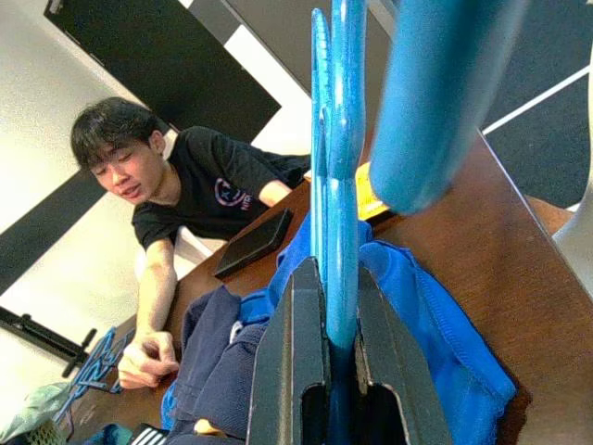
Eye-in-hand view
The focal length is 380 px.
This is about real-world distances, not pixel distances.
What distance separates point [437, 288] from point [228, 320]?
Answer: ~19.4 cm
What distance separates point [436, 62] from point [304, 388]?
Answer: ~6.3 cm
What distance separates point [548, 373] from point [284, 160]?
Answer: ~84.5 cm
